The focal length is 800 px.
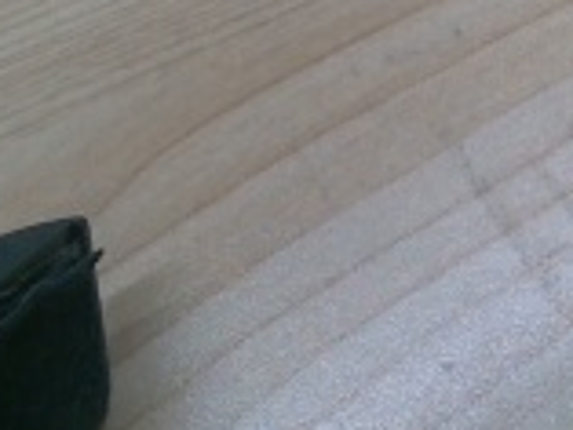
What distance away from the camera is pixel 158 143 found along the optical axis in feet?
0.382

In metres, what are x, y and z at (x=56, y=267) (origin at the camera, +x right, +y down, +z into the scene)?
(-0.021, 0.005, 0.080)

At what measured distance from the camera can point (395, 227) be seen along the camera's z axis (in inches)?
4.15

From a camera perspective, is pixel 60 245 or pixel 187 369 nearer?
pixel 60 245

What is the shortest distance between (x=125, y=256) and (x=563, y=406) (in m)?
0.060

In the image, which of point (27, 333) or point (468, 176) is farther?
point (468, 176)

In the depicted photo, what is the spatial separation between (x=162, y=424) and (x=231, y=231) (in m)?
0.026

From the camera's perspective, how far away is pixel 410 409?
9.5 centimetres

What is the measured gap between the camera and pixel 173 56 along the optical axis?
12.3 cm

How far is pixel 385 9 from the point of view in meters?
0.121

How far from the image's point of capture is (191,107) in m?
0.118

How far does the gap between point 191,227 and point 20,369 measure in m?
0.040

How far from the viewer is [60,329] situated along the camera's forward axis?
79 millimetres

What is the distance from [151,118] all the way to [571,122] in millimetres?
60

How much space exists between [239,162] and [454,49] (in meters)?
0.036

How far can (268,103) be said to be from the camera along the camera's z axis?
0.383 feet

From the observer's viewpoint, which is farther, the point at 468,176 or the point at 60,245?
the point at 468,176

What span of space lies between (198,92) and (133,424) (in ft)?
0.157

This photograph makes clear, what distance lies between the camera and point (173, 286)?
0.107 meters

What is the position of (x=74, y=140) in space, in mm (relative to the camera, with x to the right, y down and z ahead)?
(-30, -11, 119)

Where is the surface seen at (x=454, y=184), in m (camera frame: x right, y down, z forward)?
(0.023, -0.004, 0.107)
